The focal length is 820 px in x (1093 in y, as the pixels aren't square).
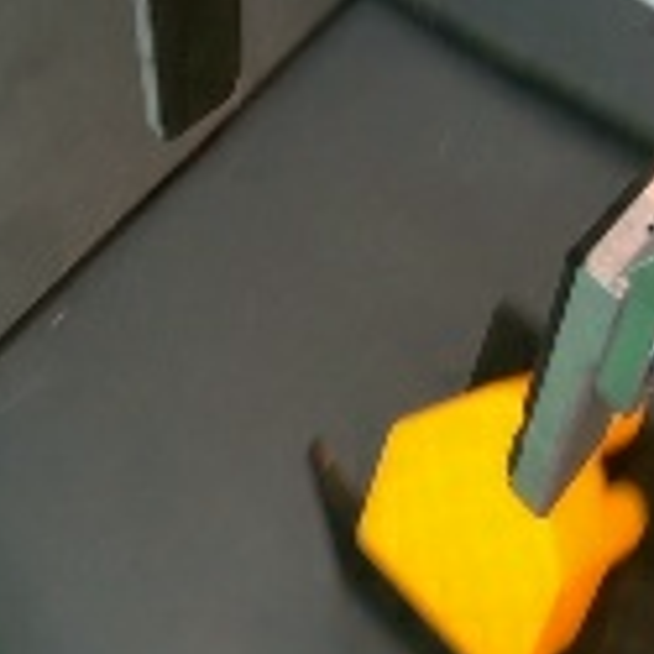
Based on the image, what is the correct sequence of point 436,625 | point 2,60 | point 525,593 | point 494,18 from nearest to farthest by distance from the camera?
point 525,593
point 436,625
point 2,60
point 494,18

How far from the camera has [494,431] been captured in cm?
23.3

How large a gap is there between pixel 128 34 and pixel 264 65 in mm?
79

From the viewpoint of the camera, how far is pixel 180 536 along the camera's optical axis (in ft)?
1.175

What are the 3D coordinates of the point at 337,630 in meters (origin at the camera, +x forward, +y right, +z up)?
(0.324, 0.004, -0.092)

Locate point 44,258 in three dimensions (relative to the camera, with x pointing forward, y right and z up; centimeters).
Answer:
(43.7, -15.1, 2.7)

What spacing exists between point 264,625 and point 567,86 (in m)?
0.262

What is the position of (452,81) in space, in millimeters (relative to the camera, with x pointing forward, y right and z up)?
(471, 70, 102)

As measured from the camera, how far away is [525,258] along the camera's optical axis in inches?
15.75

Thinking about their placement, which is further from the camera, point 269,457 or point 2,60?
point 2,60

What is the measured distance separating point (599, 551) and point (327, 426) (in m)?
0.153

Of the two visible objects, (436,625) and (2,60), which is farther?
(2,60)

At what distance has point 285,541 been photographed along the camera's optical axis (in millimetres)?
348

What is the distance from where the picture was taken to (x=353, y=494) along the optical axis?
279mm

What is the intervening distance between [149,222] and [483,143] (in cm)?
18.5

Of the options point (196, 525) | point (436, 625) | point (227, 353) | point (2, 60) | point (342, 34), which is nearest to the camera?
point (436, 625)

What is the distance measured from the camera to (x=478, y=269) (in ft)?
1.319

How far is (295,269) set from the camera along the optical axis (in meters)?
0.423

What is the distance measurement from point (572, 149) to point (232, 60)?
0.983ft

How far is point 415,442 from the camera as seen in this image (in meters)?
0.251

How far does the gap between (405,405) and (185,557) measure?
110 mm

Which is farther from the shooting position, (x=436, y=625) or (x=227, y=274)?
(x=227, y=274)

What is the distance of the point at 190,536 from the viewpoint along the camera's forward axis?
0.357 meters
